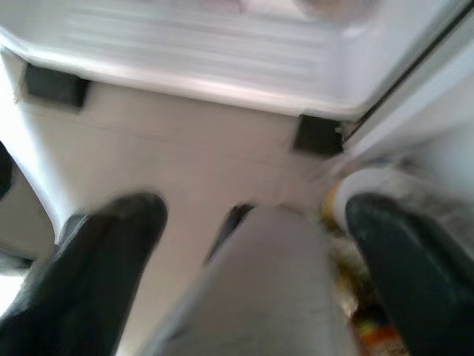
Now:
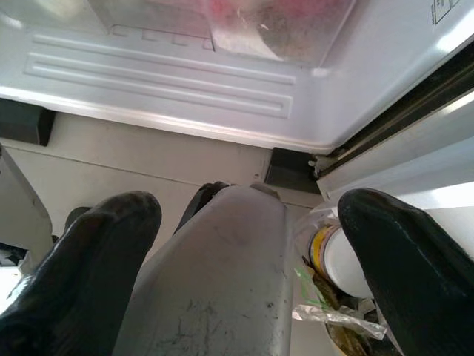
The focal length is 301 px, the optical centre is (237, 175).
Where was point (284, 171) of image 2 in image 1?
[310, 137]
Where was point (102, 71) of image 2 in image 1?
[135, 36]
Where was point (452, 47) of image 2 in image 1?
out of view
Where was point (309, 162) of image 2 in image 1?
[336, 129]
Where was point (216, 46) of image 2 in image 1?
[244, 8]
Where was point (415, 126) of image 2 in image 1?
[460, 51]
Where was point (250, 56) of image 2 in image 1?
[280, 20]
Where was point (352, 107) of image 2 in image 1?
[385, 61]
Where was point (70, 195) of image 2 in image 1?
[100, 161]
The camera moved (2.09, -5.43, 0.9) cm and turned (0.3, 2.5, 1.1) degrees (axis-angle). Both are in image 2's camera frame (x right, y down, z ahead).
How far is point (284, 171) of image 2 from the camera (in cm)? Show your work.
Same point in image 1: (310, 137)
Lens distortion: small
Without the rotation = (310, 137) rotated by (-0.3, -2.5, -1.1) degrees = (295, 138)
Shift in y = 138 - 171 = -33 px
Pixels from centre = 138 - 175 = -37 px
Depth = (focal length × move down - pixels from centre × move ahead) / shift = (301 × (-5.43) - (-37) × 0.9) / (-33) = (-1634.43 - (-33.3)) / (-33) = -1601.13 / (-33) = 48.5 cm
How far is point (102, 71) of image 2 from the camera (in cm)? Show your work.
Same point in image 1: (135, 36)
Lens distortion: small
Without the rotation = (135, 36) rotated by (-0.3, -2.5, -1.1) degrees = (118, 38)
Shift in y = 38 - 71 = -33 px
Pixels from centre = 38 - 175 = -137 px
Depth = (focal length × move down - pixels from centre × move ahead) / shift = (301 × (-5.43) - (-137) × 0.9) / (-33) = (-1634.43 - (-123.3)) / (-33) = -1511.13 / (-33) = 45.8 cm
